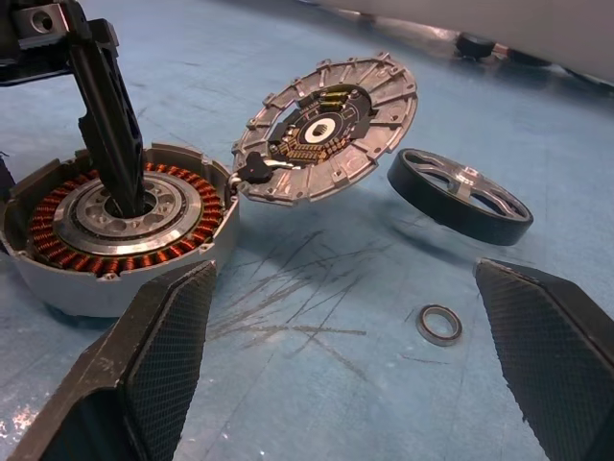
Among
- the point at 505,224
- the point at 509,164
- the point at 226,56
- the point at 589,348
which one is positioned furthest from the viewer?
the point at 226,56

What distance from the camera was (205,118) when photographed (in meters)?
0.29

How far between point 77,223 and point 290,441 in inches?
4.71

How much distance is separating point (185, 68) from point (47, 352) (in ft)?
0.99

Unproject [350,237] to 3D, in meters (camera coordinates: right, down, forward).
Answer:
(0.026, 0.003, 0.214)

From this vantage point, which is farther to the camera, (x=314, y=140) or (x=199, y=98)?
(x=199, y=98)

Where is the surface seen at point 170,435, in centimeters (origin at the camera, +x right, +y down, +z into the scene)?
(-2.5, 3.8, 7.1)

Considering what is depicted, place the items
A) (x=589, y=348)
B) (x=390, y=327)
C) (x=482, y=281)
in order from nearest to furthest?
(x=589, y=348), (x=482, y=281), (x=390, y=327)

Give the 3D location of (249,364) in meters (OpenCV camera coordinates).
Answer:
(-0.022, 0.053, 0.150)

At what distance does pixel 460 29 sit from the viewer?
500 millimetres

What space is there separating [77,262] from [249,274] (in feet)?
0.24

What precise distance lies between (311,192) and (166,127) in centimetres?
17.0

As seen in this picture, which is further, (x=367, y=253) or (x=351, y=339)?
(x=367, y=253)

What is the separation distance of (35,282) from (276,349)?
95 mm

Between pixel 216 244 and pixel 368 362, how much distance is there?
81 mm

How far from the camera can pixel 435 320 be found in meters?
0.18

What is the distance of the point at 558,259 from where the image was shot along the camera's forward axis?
22.6 cm

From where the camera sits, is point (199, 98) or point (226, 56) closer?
point (199, 98)

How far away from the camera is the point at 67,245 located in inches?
5.79

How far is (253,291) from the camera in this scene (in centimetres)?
17.7

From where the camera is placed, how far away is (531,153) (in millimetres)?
326

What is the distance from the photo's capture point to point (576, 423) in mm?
66

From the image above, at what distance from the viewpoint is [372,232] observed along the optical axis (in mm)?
220
